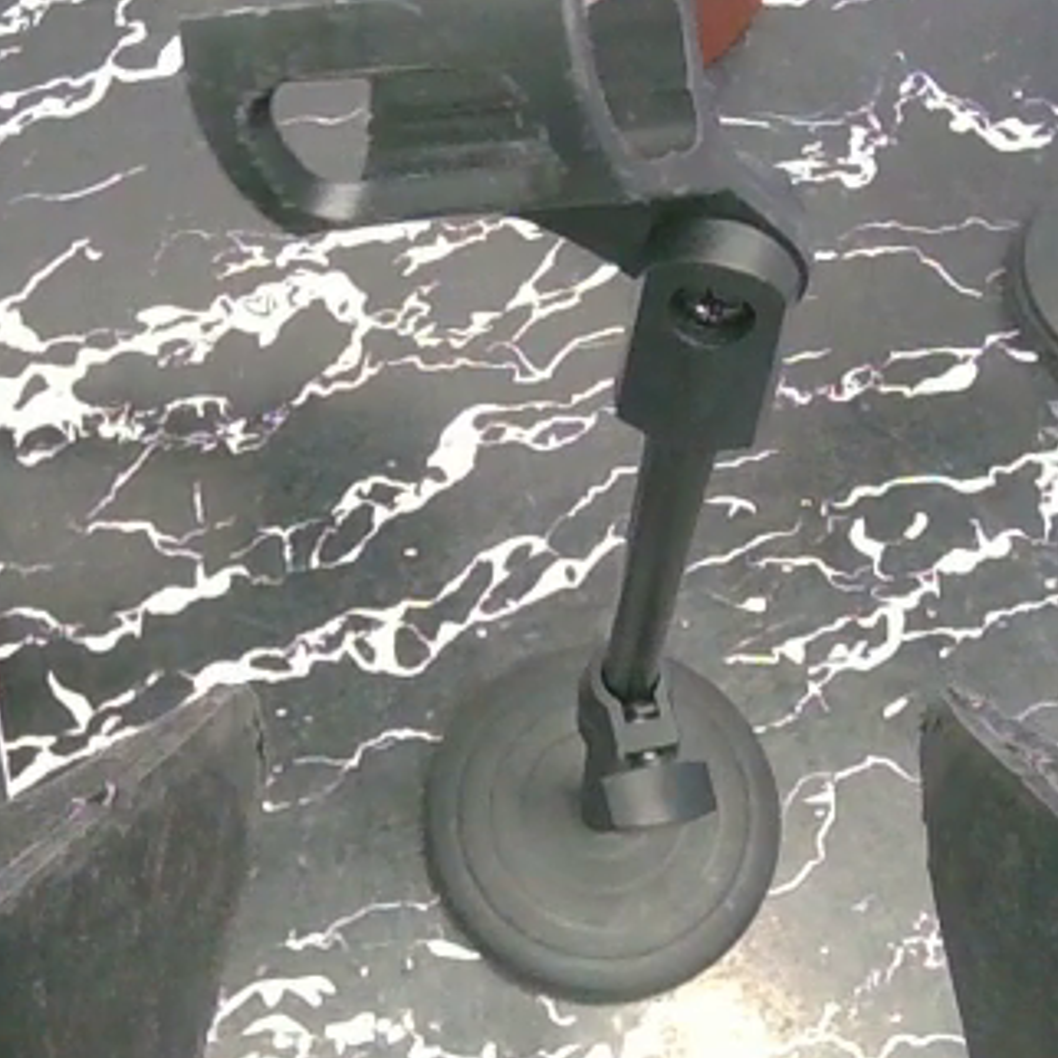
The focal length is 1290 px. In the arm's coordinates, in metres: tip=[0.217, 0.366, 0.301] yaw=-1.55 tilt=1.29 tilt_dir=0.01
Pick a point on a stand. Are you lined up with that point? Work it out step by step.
Stand: at (658, 865)
Going straight down, the gripper lands at: (549, 984)
Error right in the image: about 0.035 m
Error up in the image: about 0.037 m
Image right, in the arm's axes = (cos(yaw), sin(yaw)) = (cos(-1.55), sin(-1.55)) = (0.021, -1.000)
Image up, in the arm's axes = (-sin(yaw), cos(yaw)) = (1.000, 0.021)
Move = error right * image right + error up * image up = 0.035 * (0.021, -1.000) + 0.037 * (1.000, 0.021) = (0.038, -0.034) m
Target = tip + move = (0.217, 0.366) + (0.038, -0.034) = (0.255, 0.332) m
Length of the move = sqrt(0.038^2 + (-0.034)^2) = 0.051 m
Lined up (within 0.02 m)? 0.051 >= 0.02, so no
